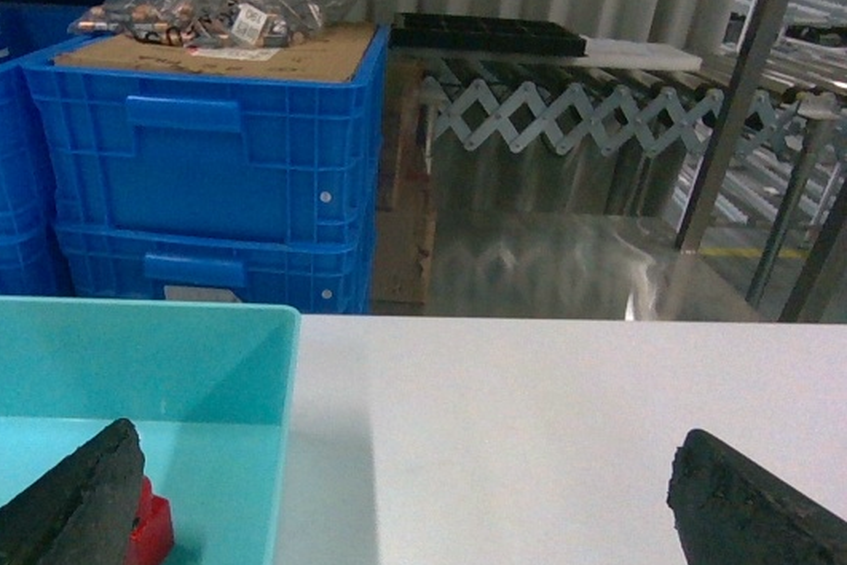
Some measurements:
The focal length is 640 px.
Please say if the red block is on the left or right of the tool.
left

Would the hand remain short of the red block following a 0.3 metres forward move along its axis?
nope

